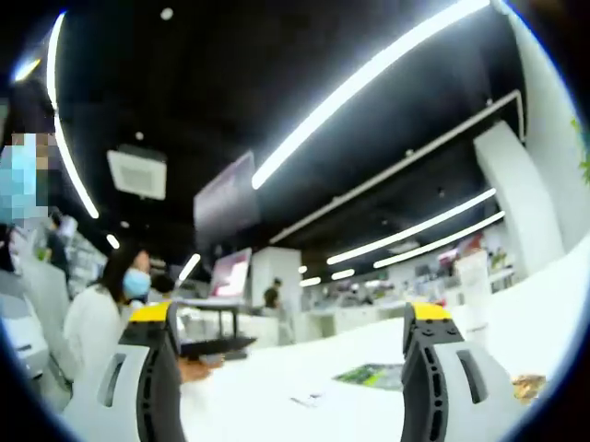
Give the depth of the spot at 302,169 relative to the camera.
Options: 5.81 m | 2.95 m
2.95 m

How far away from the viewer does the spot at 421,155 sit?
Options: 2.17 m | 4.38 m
2.17 m

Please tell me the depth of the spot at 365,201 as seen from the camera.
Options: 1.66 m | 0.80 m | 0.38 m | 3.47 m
3.47 m

